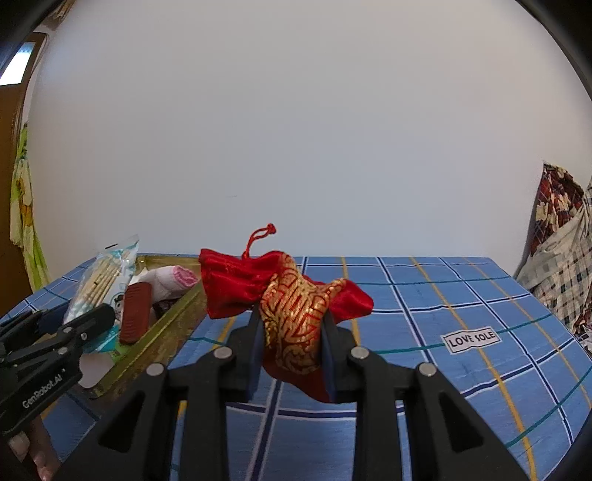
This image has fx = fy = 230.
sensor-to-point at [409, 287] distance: 337 mm.
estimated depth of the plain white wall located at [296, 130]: 387 mm.
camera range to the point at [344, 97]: 344 mm.
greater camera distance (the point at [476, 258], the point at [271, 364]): The point at [476, 258].
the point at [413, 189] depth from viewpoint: 393 mm.
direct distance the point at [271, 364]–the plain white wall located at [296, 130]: 407 mm.
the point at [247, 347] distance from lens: 80 mm.
